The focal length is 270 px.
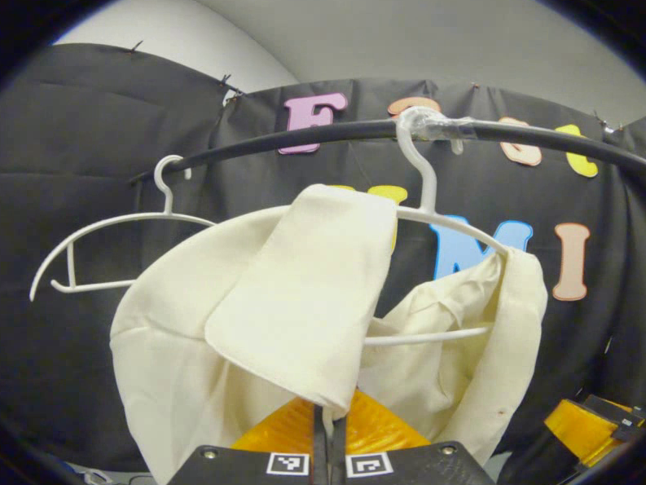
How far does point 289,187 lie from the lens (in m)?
0.999

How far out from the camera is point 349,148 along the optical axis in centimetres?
93.8

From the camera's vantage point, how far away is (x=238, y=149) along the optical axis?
266 mm

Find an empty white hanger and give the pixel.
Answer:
[115, 239]

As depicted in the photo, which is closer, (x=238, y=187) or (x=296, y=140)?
(x=296, y=140)

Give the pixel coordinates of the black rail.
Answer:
(538, 137)

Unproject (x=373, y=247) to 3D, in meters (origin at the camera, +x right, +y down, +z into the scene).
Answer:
(0.024, 0.003, 0.123)

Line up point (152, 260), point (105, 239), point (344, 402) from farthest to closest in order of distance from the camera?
point (152, 260)
point (105, 239)
point (344, 402)

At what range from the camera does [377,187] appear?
869 mm

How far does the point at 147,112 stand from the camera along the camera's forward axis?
79.0 centimetres

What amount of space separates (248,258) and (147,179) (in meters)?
0.375

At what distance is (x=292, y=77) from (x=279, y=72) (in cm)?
27.5

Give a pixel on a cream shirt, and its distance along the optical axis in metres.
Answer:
(294,303), 0.112 metres

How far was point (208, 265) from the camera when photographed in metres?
0.134

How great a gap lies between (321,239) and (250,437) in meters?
0.111

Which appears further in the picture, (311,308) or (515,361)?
(515,361)

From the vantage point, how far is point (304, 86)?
40.91 inches

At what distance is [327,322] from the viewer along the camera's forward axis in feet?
0.346

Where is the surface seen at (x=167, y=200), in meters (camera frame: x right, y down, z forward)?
(-0.229, -0.073, 0.331)

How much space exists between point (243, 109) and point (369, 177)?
0.787m
